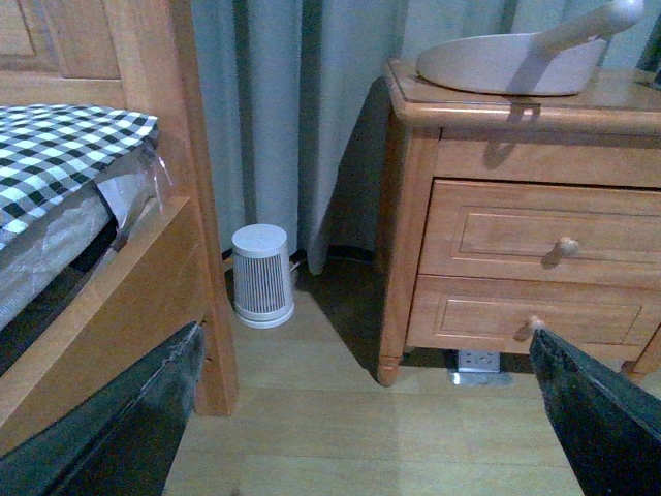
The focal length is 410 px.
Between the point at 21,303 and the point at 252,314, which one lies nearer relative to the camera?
the point at 21,303

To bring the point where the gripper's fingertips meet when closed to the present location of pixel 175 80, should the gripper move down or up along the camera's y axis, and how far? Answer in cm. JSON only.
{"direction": "up", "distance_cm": 19.3}

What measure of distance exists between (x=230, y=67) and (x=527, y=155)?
55.8 centimetres

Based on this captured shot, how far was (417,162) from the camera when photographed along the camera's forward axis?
51.0 centimetres

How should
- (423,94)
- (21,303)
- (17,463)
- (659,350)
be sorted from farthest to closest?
(659,350) → (423,94) → (21,303) → (17,463)

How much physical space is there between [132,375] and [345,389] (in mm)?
722

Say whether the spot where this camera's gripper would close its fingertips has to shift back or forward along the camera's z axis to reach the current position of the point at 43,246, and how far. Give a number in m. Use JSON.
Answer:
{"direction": "forward", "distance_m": 0.189}

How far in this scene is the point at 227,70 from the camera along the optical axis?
2.513 ft

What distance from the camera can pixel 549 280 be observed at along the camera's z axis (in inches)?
23.09

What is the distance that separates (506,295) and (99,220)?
1.748 ft

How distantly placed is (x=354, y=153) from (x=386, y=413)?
1.713ft

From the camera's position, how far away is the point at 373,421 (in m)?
0.706

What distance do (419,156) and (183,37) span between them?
11.58 inches

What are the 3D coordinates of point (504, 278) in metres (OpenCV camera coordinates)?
(0.251, 0.035, 0.591)

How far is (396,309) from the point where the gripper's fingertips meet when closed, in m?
0.550

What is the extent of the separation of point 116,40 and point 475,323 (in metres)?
0.590

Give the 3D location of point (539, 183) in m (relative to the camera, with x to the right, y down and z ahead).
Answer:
(0.266, -0.090, 0.521)

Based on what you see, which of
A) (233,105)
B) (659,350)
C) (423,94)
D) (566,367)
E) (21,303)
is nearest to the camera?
(566,367)

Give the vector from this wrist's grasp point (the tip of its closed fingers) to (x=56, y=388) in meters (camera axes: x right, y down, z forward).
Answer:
(-0.176, 0.061, 0.148)

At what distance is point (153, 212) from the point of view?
0.430 metres

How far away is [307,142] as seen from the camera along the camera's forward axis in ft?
2.795

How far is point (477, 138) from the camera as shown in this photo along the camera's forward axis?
1.609 feet

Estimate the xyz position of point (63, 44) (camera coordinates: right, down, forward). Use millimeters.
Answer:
(-259, -203, 397)

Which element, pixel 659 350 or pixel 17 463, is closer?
pixel 17 463

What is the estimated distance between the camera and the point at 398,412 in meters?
0.719

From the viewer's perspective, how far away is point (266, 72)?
0.756 m

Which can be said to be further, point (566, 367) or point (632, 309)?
point (632, 309)
